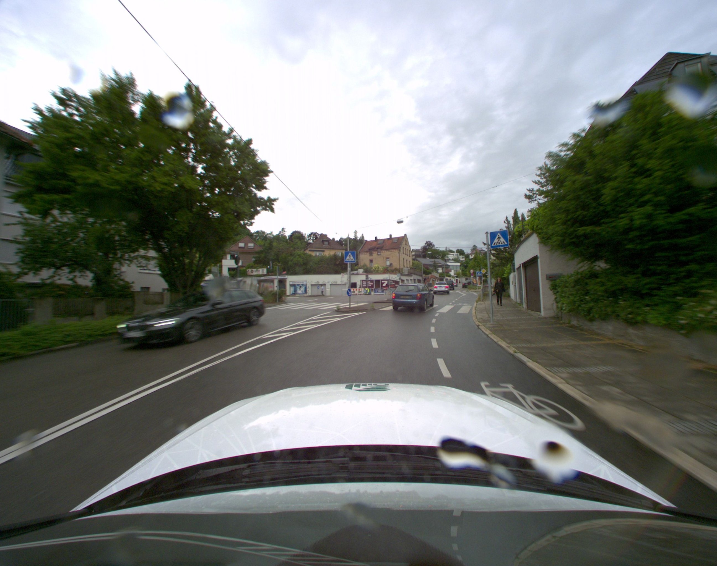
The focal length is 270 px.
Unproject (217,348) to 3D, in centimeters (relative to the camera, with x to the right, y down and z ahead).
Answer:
(-357, 161, 655)

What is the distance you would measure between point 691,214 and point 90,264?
843 inches

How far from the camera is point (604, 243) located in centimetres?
574

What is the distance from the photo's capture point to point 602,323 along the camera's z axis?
6.56 meters

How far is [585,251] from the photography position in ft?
21.8

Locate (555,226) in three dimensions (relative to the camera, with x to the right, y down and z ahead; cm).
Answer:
(427, -121, 599)

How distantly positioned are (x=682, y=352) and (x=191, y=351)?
31.5 ft

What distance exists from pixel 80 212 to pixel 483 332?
13732 millimetres

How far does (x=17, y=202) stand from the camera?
29.5 feet

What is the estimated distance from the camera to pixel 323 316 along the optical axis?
1204 cm

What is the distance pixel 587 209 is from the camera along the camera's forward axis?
534cm

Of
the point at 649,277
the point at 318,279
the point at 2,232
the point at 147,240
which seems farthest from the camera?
the point at 318,279

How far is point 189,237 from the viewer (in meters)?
13.1

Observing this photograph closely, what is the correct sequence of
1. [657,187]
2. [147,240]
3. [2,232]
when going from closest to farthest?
[657,187] < [2,232] < [147,240]

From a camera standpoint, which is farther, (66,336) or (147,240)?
(147,240)

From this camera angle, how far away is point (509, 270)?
18.7 m

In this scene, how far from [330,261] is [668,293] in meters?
44.4

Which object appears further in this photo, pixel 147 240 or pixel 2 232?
pixel 147 240

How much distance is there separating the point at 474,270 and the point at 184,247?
45419 millimetres

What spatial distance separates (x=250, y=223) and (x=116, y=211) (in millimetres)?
8854

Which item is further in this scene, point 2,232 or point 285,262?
point 285,262

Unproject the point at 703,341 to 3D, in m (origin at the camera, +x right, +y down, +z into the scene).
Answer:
(5.36, 0.94, 4.23)

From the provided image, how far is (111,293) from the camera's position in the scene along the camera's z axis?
14.7 metres
